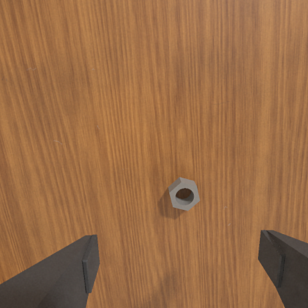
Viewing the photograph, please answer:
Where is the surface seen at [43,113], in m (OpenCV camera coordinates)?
(-0.061, -0.022, 0.131)

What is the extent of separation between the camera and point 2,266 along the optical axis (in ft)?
0.51

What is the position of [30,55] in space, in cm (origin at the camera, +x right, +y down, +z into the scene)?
(-6.4, -5.1, 12.3)

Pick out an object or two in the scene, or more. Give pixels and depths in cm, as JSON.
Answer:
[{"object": "nut", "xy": [187, 201], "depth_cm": 14.3}]

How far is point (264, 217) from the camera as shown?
151mm

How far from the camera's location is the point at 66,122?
0.435 ft

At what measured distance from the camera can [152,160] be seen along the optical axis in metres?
0.14

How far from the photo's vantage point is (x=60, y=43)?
12.2cm

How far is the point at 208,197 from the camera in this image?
147 mm

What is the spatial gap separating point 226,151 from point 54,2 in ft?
0.39

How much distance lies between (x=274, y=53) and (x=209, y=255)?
4.99 inches

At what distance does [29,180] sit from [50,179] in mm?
13

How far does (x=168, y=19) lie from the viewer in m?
0.12

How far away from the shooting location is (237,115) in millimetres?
134

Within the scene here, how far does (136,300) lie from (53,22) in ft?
0.58
